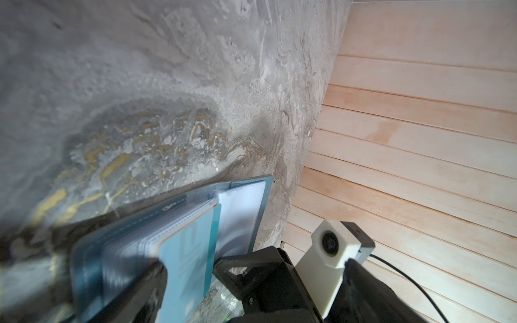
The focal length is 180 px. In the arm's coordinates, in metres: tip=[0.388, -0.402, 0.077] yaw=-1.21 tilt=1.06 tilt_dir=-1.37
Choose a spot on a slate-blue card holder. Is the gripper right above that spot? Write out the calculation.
Slate-blue card holder: pixel (83, 266)
Spot straight below the gripper: (188, 233)
Error right in the picture ≈ -0.041 m
Error up in the picture ≈ 0.022 m, ignoring height (the point only appears below the landing spot because of the viewpoint)
Picture right, in the arm's axes = (cos(yaw), sin(yaw)) = (cos(-1.21), sin(-1.21)) = (0.353, -0.936)
Picture up, in the arm's axes = (-sin(yaw), cos(yaw)) = (0.936, 0.353)
Move = error right * picture right + error up * picture up = -0.041 * (0.353, -0.936) + 0.022 * (0.936, 0.353) = (0.006, 0.046) m
Target = tip + move = (0.388, -0.402) + (0.006, 0.046) = (0.394, -0.356) m
Distance to move = sqrt(0.006^2 + 0.046^2) = 0.046 m
Lined up (within 0.02 m)? 0.046 >= 0.02, so no
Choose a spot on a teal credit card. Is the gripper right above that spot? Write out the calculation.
Teal credit card: pixel (187, 266)
Spot straight below the gripper: (188, 233)
Error right in the picture ≈ -0.007 m
Error up in the picture ≈ -0.024 m
Picture right, in the arm's axes = (cos(yaw), sin(yaw)) = (cos(-1.21), sin(-1.21)) = (0.353, -0.936)
Picture up, in the arm's axes = (-sin(yaw), cos(yaw)) = (0.936, 0.353)
Move = error right * picture right + error up * picture up = -0.007 * (0.353, -0.936) + (-0.024) * (0.936, 0.353) = (-0.025, -0.002) m
Target = tip + move = (0.388, -0.402) + (-0.025, -0.002) = (0.363, -0.404) m
Distance to move = sqrt((-0.025)^2 + (-0.002)^2) = 0.025 m
Lined up (within 0.02 m)? 0.025 >= 0.02, so no
